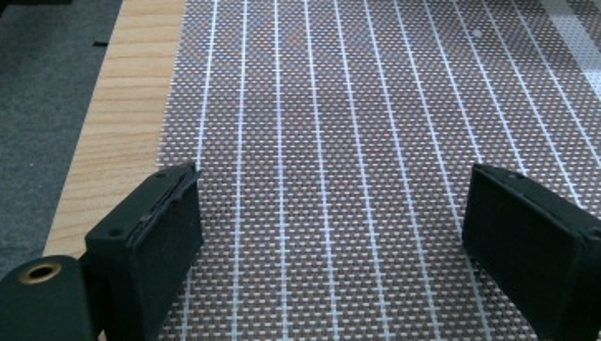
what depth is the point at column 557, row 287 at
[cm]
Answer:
6.4 centimeters
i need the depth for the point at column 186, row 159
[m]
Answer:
0.118 meters
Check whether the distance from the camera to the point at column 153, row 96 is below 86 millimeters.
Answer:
Nope
